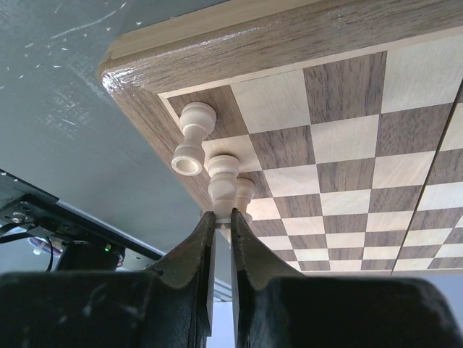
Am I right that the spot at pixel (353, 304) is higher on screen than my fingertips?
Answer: no
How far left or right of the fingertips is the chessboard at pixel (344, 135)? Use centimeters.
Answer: 5.8 centimeters right
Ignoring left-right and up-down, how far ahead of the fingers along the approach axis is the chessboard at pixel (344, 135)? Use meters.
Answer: 0.022 meters
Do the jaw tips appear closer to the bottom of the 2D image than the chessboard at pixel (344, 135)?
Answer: yes
